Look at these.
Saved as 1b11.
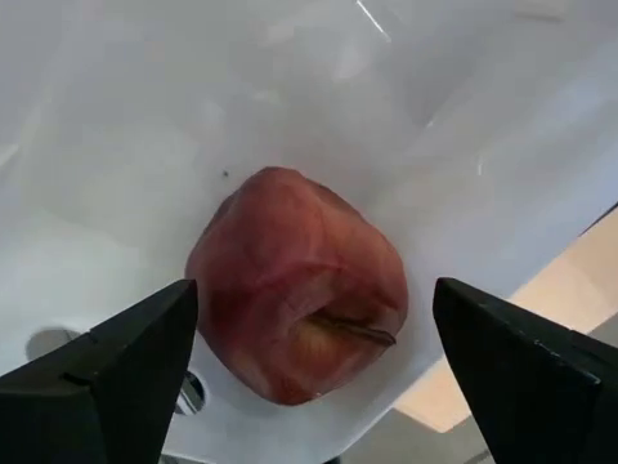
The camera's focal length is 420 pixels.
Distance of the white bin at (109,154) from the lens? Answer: 15 centimetres.
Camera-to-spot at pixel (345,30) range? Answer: 15 centimetres.
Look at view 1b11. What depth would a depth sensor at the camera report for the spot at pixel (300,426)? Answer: 15 centimetres.
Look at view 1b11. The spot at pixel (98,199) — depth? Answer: 16 centimetres.
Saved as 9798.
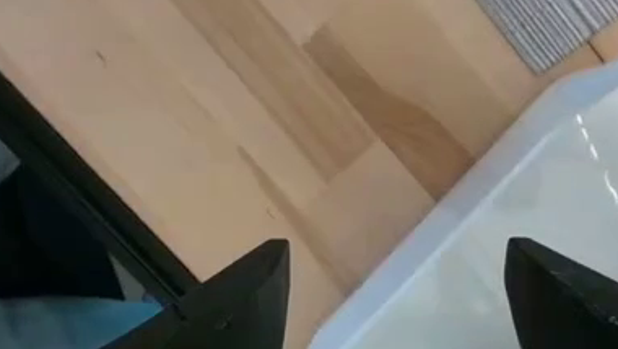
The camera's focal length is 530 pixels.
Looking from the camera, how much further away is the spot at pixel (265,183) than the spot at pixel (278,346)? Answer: 12 centimetres.
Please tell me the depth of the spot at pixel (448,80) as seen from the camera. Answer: 20 centimetres.
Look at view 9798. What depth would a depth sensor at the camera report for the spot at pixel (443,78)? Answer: 20 centimetres.
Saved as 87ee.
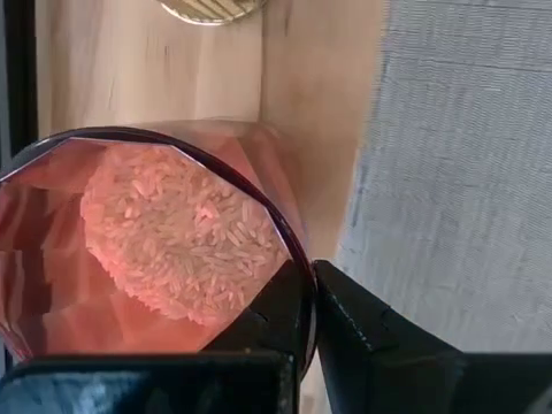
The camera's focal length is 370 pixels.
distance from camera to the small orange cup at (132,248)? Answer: 12 centimetres.
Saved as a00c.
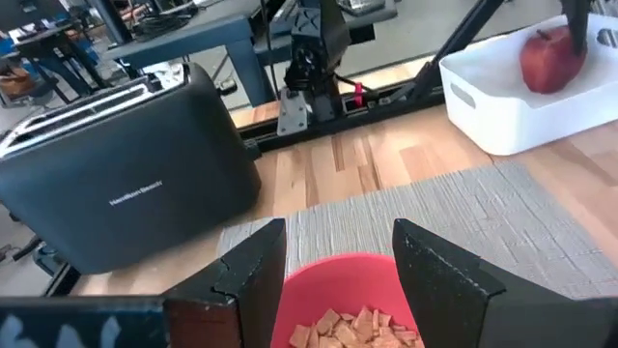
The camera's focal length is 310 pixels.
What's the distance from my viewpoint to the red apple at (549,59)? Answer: 38 centimetres.
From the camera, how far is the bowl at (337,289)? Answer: 24 centimetres.
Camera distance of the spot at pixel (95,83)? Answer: 376 centimetres.
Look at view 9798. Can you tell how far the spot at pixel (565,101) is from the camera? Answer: 17 centimetres.
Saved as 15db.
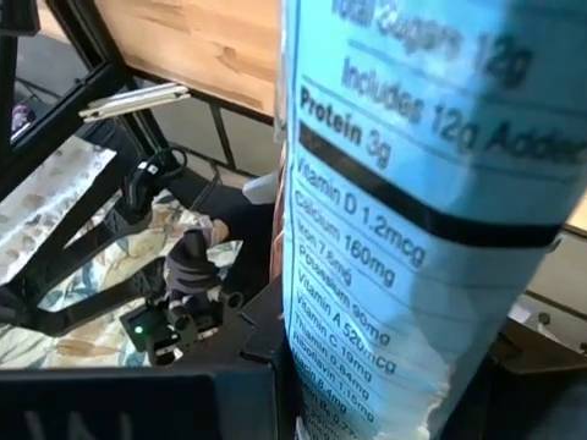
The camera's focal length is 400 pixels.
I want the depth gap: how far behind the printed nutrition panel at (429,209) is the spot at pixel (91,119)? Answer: 54 centimetres.
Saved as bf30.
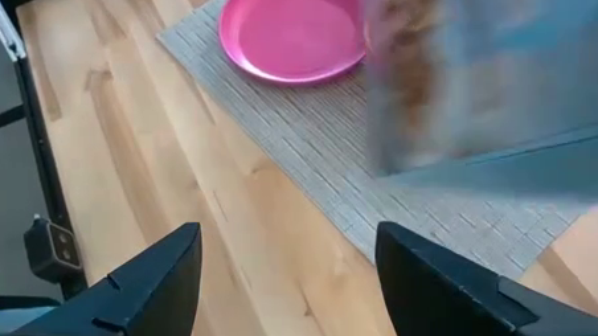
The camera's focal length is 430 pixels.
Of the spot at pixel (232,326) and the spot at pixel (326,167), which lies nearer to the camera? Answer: The spot at pixel (232,326).
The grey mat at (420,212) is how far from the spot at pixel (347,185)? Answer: 7 centimetres.
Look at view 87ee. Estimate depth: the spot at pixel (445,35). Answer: 17 centimetres.
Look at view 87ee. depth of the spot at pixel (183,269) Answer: 12 centimetres.
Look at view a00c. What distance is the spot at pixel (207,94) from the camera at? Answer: 33 centimetres.
